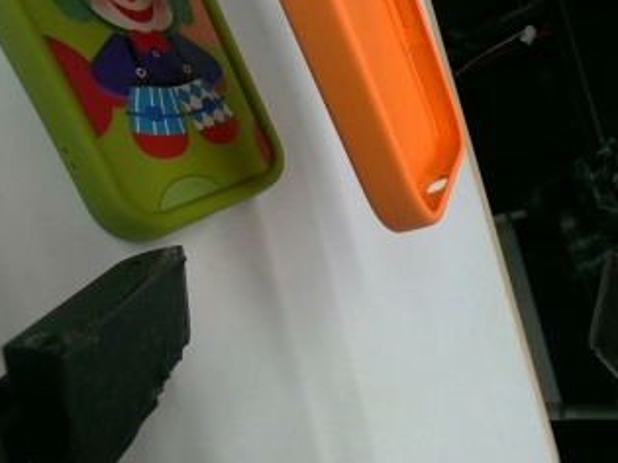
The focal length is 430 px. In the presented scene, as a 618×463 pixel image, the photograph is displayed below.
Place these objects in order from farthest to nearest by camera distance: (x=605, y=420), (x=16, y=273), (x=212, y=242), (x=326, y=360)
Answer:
(x=605, y=420) > (x=326, y=360) > (x=212, y=242) > (x=16, y=273)

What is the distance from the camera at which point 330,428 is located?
0.578ft

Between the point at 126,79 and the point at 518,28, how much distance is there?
152.3 cm

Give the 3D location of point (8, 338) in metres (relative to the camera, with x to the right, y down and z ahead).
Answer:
(-0.069, 0.025, 0.105)

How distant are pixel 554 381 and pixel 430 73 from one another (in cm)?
174.8

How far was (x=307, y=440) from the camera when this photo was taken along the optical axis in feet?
0.54

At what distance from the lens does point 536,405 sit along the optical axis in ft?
1.26

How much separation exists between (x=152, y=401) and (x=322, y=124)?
0.17m

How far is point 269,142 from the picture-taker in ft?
0.55

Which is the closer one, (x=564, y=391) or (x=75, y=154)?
(x=75, y=154)

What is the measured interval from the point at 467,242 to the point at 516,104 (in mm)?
1181

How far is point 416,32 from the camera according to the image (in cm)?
14.0

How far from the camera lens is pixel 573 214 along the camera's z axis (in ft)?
2.80

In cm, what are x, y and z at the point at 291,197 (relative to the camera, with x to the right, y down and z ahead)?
(-0.7, -1.5, 19.1)

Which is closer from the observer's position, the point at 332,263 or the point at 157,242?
the point at 157,242

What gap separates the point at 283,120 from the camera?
199mm

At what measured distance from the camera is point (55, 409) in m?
0.06

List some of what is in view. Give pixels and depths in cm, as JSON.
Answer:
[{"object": "green case", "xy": [148, 112], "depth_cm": 13.3}]
